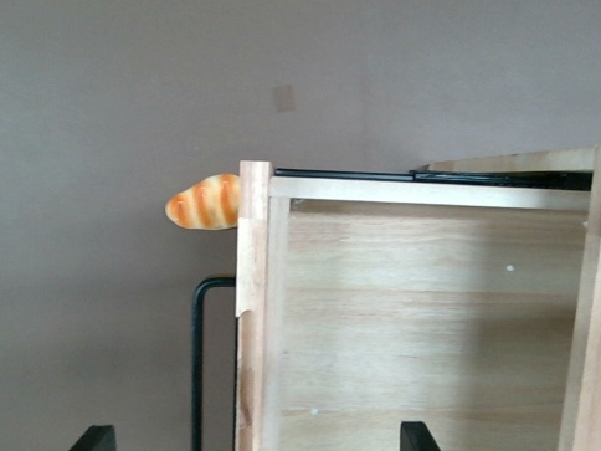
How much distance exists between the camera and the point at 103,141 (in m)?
0.573

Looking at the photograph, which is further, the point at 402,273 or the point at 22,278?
the point at 22,278

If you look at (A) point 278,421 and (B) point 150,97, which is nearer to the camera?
(A) point 278,421

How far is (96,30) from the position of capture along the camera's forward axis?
56.1cm

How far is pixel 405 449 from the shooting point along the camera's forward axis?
134 mm

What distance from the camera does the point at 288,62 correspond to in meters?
0.575

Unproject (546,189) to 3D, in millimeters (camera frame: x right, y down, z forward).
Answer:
(166, -24, 329)

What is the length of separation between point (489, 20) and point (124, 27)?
0.425 metres

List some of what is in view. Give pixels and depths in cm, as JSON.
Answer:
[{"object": "drawer", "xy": [424, 323], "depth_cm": 39.5}, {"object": "toy", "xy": [206, 201], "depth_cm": 54.9}]

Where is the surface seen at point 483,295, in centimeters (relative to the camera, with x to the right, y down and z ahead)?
(15.0, 5.7, 39.5)

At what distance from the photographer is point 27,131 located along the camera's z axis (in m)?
0.567

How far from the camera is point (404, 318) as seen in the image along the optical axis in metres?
0.393

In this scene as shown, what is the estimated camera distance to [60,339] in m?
0.593

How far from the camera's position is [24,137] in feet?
1.862

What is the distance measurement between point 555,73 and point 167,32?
46.2cm

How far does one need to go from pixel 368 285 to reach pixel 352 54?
1.024 feet

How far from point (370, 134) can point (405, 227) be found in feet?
0.757
